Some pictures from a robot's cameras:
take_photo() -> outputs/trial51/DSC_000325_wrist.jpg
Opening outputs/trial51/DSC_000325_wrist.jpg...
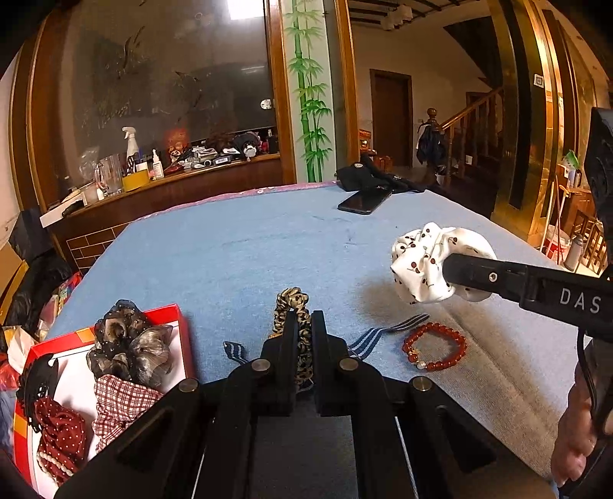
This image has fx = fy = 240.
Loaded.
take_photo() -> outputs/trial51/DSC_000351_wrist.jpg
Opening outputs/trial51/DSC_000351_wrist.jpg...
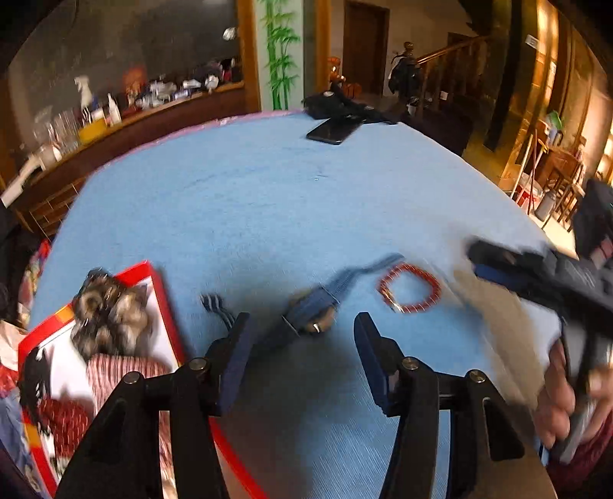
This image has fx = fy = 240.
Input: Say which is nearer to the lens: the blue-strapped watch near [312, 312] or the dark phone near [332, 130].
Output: The blue-strapped watch.
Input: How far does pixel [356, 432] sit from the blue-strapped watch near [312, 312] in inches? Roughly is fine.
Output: 4 inches.
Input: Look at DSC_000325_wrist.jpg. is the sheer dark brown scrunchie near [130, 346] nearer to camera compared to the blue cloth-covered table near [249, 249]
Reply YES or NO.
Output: YES.
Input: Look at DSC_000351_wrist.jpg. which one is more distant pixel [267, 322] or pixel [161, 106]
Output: Pixel [161, 106].
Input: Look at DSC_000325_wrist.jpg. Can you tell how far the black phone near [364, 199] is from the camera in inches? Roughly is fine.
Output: 20 inches.
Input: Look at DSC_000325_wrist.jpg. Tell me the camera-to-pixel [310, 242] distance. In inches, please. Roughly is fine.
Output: 15 inches.
